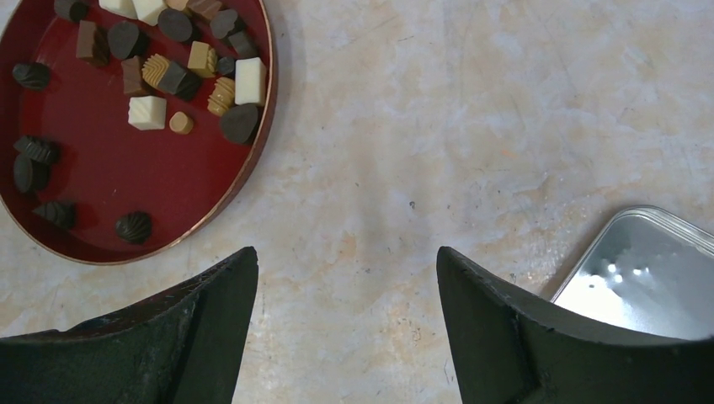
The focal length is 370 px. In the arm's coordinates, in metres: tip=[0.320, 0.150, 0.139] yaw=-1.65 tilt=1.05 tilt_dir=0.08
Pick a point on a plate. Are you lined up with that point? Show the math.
Plate: pixel (85, 194)
Spot straight below the gripper: (395, 257)
Error right in the image ≈ -0.289 m
Error up in the image ≈ 0.058 m
Image right, in the arm's axes = (cos(yaw), sin(yaw)) = (cos(-1.65), sin(-1.65)) = (-0.079, -0.997)
Image up, in the arm's axes = (-sin(yaw), cos(yaw)) = (0.997, -0.079)
Move = error right × image right + error up × image up = -0.289 × (-0.079, -0.997) + 0.058 × (0.997, -0.079) = (0.081, 0.284) m
New position = tip + move = (0.320, 0.150) + (0.081, 0.284) = (0.401, 0.434) m
Distance to move = √(0.081² + 0.284²) = 0.295 m
Lined up (within 0.02 m)? 0.295 ≥ 0.02, so no
